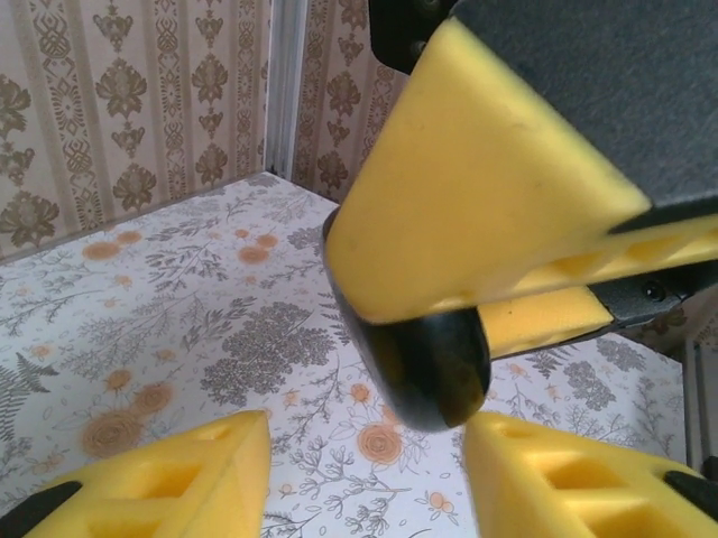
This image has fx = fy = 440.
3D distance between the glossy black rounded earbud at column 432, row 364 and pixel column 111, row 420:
37.6 centimeters.
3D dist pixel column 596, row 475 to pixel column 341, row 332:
43.3 centimeters.
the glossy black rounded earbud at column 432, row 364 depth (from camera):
7.1 centimeters.
